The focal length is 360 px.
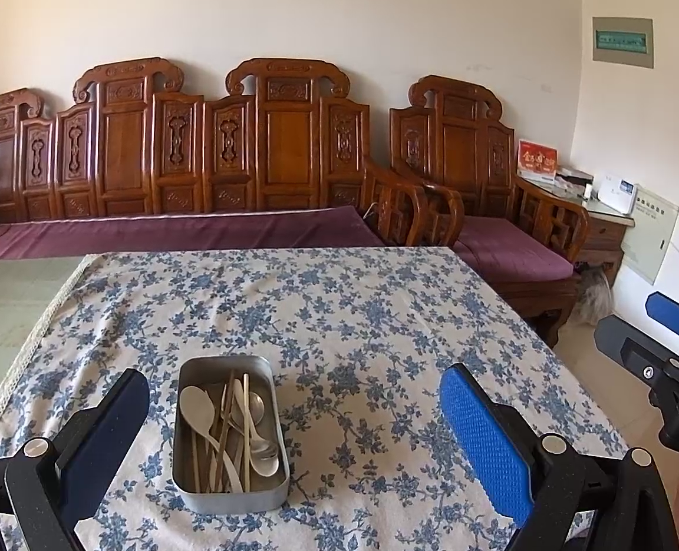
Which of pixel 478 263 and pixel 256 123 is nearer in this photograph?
pixel 478 263

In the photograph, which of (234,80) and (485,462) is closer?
(485,462)

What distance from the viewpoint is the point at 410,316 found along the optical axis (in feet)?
2.30

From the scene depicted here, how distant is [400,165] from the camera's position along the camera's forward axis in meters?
1.51

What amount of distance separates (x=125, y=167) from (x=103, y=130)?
0.20 m

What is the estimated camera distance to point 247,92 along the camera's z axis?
1345mm

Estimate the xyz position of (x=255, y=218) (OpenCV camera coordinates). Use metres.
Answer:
(-0.325, -0.222, 1.372)

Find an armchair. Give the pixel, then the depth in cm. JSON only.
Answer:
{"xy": [491, 198], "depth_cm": 169.1}

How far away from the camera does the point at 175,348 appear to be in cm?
54.1

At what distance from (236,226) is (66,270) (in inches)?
26.89

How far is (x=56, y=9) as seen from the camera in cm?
91.5

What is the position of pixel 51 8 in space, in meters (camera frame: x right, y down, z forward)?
(-1.265, -1.241, 0.902)

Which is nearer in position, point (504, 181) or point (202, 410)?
point (202, 410)

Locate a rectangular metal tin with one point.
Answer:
[187, 489]

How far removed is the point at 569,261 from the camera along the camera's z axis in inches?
52.42

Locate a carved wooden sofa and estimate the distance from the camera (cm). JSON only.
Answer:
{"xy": [178, 150], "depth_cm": 132.8}

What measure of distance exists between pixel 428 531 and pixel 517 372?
1.136 feet

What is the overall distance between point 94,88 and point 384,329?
152.5cm

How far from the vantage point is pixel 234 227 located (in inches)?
50.45

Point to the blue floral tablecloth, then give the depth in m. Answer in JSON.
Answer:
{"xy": [355, 339], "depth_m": 0.620}

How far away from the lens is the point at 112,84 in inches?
45.59
